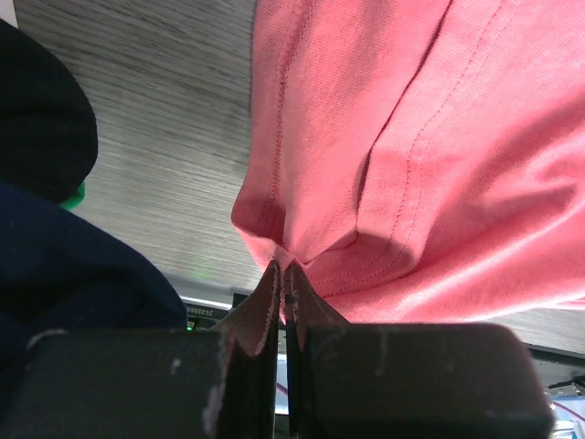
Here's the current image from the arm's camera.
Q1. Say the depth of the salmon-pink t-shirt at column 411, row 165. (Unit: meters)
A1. 0.140

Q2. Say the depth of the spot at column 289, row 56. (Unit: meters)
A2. 0.113

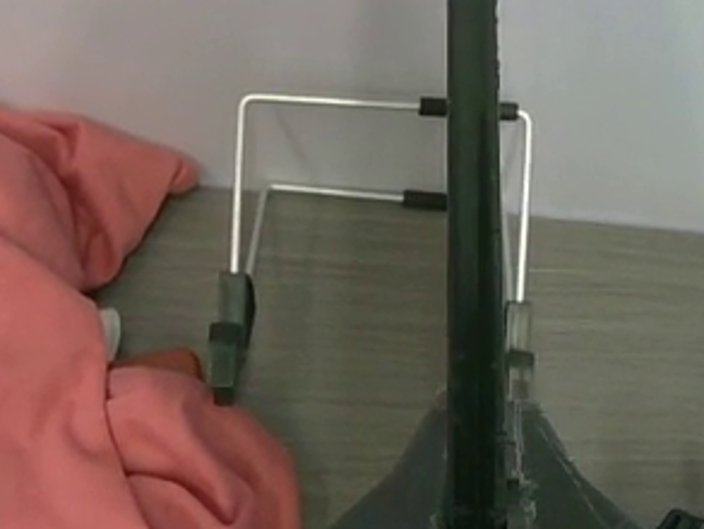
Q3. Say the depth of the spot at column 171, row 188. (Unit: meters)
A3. 0.583

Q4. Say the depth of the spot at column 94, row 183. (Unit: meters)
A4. 0.555

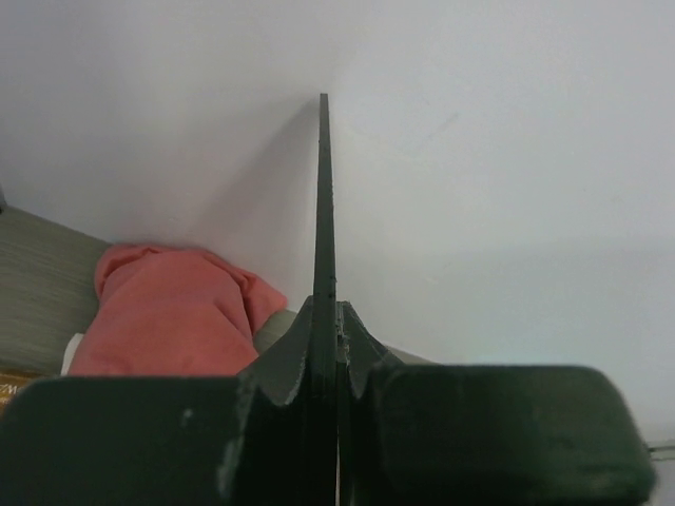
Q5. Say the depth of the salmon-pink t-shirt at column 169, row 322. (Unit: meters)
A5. 0.434

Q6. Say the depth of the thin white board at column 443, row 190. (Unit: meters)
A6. 0.380

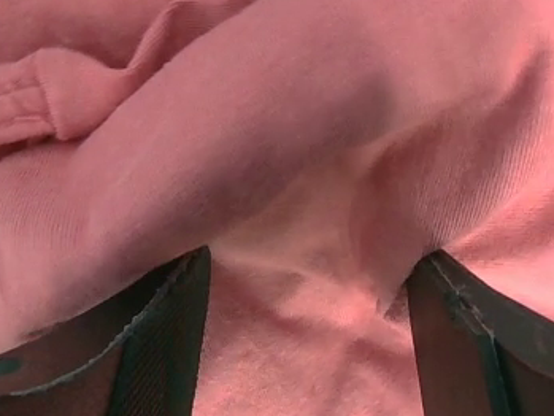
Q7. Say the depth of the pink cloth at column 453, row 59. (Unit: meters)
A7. 0.111

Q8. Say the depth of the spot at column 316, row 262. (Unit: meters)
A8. 0.150

